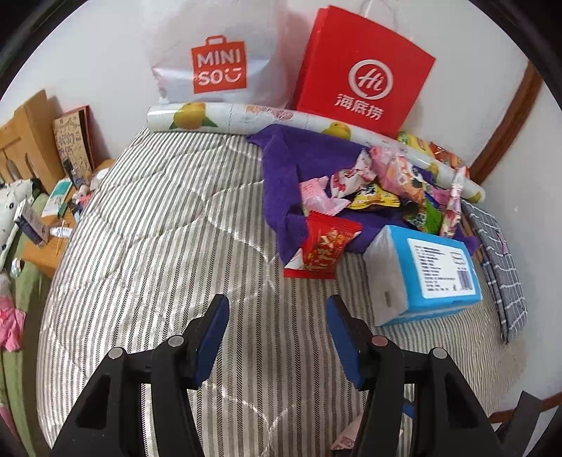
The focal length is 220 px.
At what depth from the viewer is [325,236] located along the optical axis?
17.9 centimetres

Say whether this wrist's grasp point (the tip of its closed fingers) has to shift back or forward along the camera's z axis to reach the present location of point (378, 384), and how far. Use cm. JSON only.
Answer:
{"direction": "back", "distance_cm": 8.1}

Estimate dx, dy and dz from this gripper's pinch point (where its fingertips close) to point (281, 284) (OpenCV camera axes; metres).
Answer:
(0.005, 0.004, 0.070)

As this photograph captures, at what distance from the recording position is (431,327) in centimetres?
19.9

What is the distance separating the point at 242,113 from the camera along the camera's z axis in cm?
29.2

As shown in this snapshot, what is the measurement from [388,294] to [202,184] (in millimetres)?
246

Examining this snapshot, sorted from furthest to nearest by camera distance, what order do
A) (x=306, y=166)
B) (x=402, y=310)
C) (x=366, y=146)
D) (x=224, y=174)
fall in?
(x=366, y=146)
(x=306, y=166)
(x=224, y=174)
(x=402, y=310)

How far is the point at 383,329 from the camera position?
0.190 metres

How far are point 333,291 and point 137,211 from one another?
0.775ft

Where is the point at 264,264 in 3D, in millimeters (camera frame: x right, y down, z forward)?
(-12, 20, 211)

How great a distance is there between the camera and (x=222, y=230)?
0.731ft

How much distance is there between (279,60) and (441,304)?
0.401 metres

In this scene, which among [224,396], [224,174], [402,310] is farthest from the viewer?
[224,174]

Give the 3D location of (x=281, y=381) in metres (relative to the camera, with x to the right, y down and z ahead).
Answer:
(0.004, 0.112, 0.150)

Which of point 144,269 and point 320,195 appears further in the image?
point 320,195

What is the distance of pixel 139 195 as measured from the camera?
0.227 metres

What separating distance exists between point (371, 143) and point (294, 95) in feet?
0.581

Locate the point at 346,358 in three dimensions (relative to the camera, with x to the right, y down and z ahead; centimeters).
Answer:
(2.8, 4.6, 7.5)

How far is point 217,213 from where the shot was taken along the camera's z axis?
0.235 meters

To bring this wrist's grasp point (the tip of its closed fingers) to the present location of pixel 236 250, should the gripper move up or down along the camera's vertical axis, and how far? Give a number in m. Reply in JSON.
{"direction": "up", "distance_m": 0.028}

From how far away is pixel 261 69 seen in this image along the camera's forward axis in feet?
0.836

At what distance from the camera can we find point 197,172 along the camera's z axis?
0.266 m

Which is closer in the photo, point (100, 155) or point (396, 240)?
point (396, 240)

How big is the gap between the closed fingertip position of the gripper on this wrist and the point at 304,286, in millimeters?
79

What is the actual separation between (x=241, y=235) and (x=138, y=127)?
1.657ft

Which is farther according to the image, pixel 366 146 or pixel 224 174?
pixel 366 146

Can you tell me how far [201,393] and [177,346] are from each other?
10.0 cm
